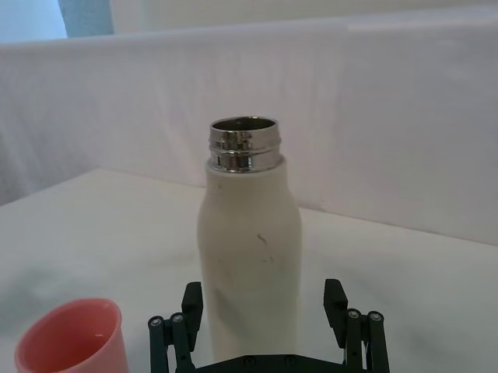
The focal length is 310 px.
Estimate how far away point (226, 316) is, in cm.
21.5
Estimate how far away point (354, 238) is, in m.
0.465
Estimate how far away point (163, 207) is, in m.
0.594
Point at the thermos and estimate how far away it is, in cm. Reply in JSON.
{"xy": [249, 256], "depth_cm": 19.2}
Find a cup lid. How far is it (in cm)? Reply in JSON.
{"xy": [70, 339], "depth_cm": 24.9}
